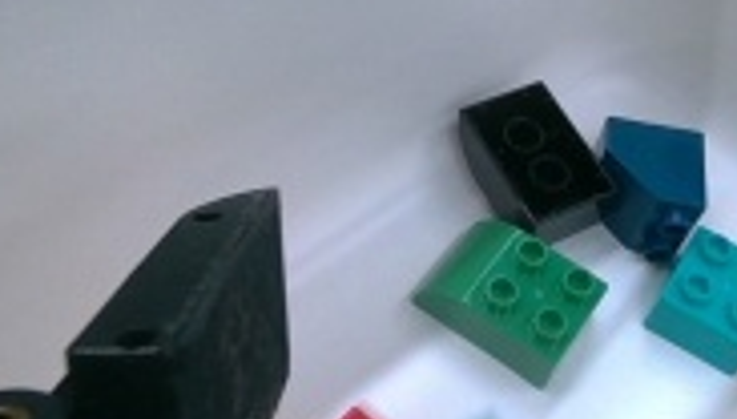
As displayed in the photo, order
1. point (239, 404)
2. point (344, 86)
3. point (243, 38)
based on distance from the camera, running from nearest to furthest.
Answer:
1. point (239, 404)
2. point (243, 38)
3. point (344, 86)

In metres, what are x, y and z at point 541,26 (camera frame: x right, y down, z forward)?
(0.057, -0.059, 0.280)

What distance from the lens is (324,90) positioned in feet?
0.770

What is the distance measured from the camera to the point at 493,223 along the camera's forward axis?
0.874 ft

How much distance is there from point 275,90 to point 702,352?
0.148m

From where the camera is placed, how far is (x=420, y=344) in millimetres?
261

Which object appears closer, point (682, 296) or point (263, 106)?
point (263, 106)

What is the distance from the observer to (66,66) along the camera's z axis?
0.170m

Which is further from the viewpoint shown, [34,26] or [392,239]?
[392,239]

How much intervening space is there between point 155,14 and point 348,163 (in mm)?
101

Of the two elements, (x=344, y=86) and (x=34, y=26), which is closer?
(x=34, y=26)

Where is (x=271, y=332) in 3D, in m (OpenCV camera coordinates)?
(-0.011, 0.014, 0.100)

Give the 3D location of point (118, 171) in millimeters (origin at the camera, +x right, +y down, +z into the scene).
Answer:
(-55, -8, 199)

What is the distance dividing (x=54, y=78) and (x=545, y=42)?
0.168 m

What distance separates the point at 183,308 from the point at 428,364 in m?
0.187

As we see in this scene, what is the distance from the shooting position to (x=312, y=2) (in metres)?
0.207

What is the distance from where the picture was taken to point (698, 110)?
0.982 feet

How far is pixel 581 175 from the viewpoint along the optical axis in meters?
0.267

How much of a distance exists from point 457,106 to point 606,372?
9.6 cm

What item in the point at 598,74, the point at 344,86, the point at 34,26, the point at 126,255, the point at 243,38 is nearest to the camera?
the point at 34,26

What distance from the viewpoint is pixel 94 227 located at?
0.671 ft

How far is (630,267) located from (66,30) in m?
0.186

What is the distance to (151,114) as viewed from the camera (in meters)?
0.194
